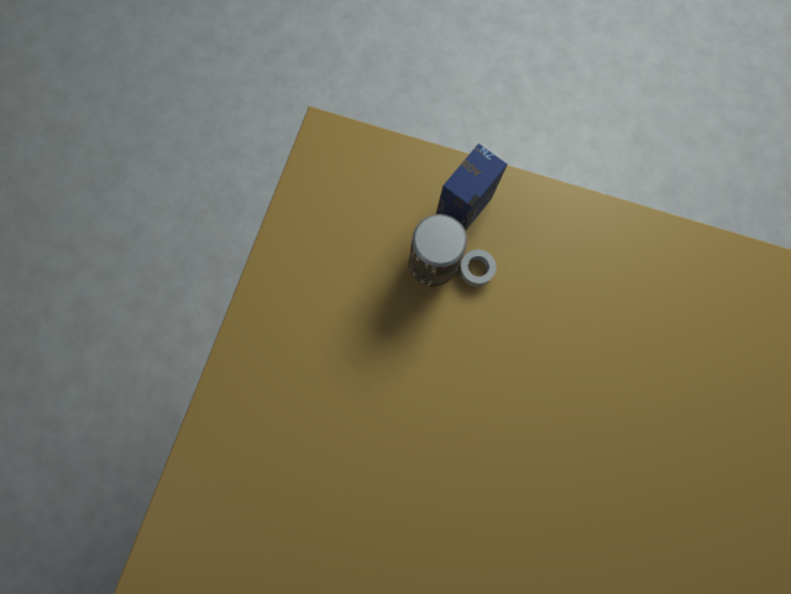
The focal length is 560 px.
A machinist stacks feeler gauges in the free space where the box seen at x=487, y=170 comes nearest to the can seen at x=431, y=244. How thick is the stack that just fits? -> 2.2 centimeters
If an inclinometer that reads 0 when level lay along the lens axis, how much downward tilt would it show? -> 76°
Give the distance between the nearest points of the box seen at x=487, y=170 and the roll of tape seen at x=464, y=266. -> 3.0 centimeters
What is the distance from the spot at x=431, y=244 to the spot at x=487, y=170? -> 12.9 centimeters
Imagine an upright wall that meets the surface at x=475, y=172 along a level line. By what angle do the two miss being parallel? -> 90°
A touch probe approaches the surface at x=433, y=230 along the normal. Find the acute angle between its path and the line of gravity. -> 0°
